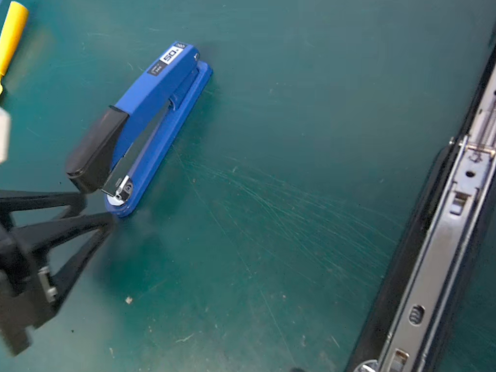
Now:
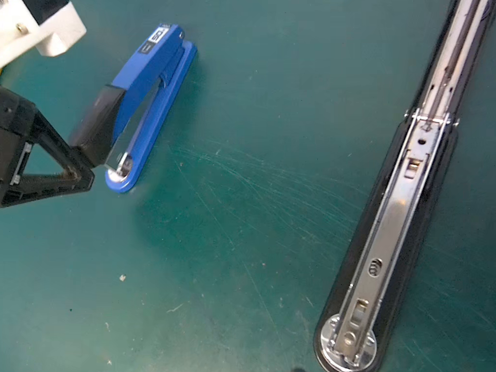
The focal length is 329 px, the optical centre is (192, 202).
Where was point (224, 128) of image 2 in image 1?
[242, 144]
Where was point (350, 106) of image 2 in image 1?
[382, 127]
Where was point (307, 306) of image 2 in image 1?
[333, 347]
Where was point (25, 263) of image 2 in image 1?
hidden
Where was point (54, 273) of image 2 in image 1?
hidden
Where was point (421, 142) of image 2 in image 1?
[470, 174]
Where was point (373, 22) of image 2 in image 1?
[409, 35]
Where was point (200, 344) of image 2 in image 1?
out of view
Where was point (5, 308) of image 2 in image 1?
hidden
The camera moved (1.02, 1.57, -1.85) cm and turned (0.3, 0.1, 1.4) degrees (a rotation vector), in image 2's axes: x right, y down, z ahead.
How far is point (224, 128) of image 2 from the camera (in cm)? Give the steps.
Match in image 1: (242, 144)
Lens distortion: small, but non-square pixels can throw off triangulation
Depth by eye ≈ 28.0 cm
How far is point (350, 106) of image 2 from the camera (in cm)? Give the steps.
Match in image 1: (382, 127)
Lens distortion: small, but non-square pixels can throw off triangulation
Depth by eye ≈ 23.4 cm
